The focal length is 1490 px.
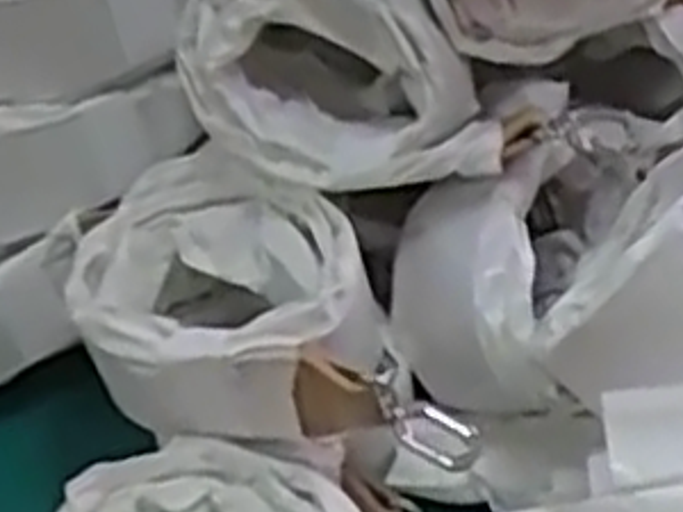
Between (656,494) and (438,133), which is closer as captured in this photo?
(656,494)

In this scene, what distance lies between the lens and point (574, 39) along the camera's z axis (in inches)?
21.39

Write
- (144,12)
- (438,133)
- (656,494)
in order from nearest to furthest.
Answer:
1. (656,494)
2. (438,133)
3. (144,12)

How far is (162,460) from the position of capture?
1.656ft

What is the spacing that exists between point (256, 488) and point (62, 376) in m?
0.13

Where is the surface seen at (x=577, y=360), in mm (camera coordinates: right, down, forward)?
(75, 33, 471)

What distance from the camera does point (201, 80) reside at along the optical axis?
0.52 metres

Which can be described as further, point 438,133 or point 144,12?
point 144,12

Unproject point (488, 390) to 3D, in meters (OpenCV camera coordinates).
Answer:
(0.053, 0.048, 0.540)

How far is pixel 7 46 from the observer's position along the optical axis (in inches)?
23.62

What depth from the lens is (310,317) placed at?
483 mm

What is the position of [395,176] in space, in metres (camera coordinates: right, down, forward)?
(0.019, -0.028, 0.517)

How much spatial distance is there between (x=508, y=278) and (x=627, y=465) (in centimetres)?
9.0

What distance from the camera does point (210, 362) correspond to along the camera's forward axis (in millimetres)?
487

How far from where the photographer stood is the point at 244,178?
1.793 ft

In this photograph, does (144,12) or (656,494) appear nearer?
(656,494)

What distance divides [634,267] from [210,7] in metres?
0.18

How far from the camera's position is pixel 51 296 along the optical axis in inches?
22.52

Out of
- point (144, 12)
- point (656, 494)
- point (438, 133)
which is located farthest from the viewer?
point (144, 12)

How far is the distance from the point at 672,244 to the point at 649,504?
7.7 cm

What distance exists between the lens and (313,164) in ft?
1.73

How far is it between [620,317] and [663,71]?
0.19 meters

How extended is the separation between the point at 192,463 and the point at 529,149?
156 millimetres
